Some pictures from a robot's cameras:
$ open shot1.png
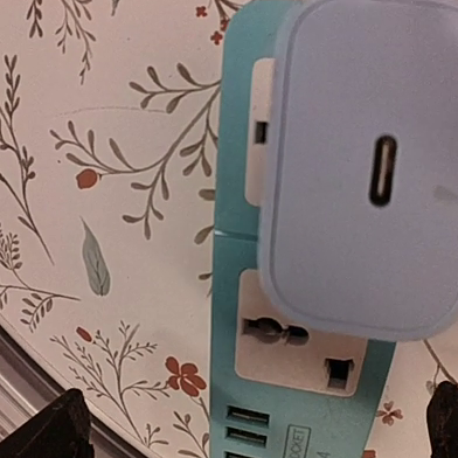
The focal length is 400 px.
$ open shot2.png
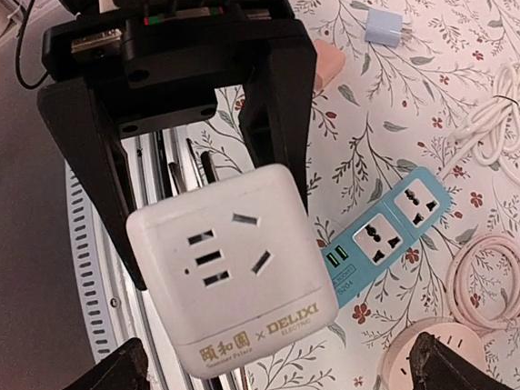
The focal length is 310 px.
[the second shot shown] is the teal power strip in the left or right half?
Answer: right
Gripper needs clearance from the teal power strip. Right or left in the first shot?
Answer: left
